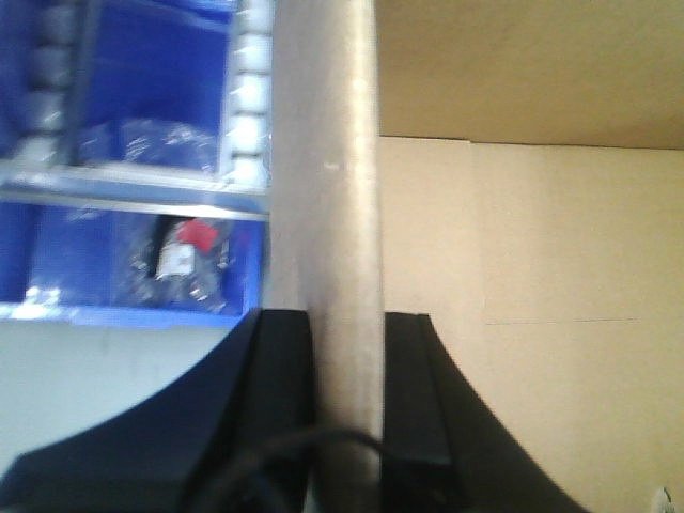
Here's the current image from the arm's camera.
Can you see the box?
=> yes
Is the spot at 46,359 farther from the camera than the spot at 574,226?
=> yes
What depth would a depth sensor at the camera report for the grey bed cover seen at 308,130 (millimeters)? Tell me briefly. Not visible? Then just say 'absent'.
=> absent
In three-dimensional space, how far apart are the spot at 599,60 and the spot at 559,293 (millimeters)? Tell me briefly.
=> The real-world distance between the spot at 599,60 and the spot at 559,293 is approximately 152 mm.
